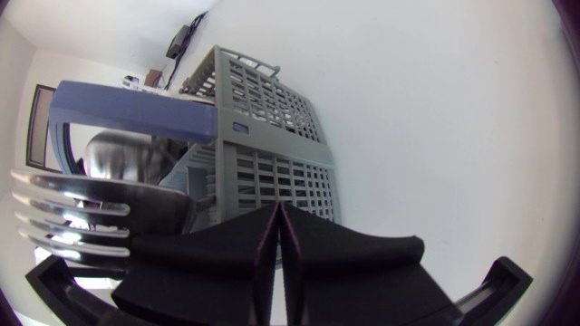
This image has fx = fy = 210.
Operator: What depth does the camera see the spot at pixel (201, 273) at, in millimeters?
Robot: 40 mm
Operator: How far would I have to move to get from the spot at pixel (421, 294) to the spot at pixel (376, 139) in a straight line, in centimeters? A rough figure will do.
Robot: 14 cm
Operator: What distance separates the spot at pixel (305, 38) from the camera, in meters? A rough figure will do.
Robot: 0.24 m
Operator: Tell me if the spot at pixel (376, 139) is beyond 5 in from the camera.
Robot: yes
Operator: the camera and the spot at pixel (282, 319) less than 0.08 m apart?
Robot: no
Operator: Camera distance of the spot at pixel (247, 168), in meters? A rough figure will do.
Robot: 0.10 m
